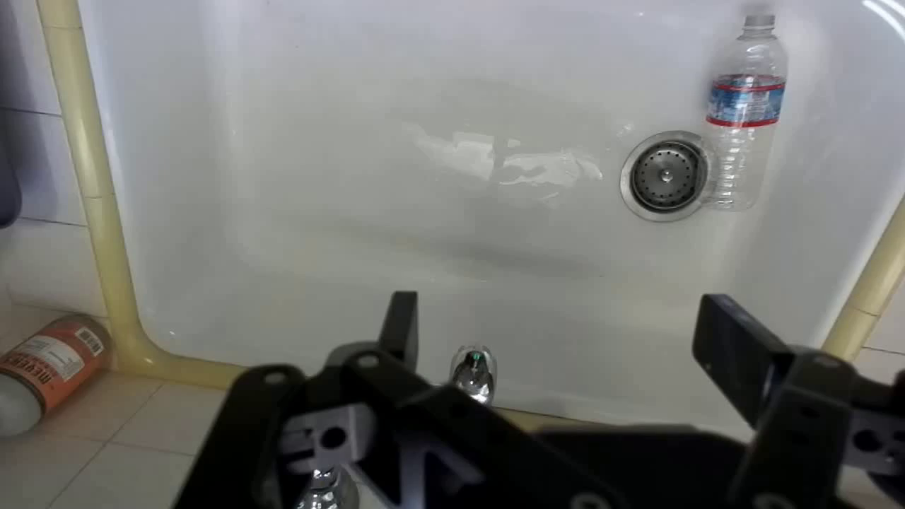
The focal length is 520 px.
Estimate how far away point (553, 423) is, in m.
0.620
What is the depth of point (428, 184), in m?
0.645
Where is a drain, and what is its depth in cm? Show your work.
Location: (667, 163)
Endpoints: (652, 220), (677, 130)
Size in pixels = √((677 − 652)² + (220 − 130)²) = 93 px
True size ≈ 10.9 cm
Depth = focal length × true size ÷ size in pixels = 520 × 10.9 ÷ 93 = 60.9 cm
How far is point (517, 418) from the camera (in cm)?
62.2
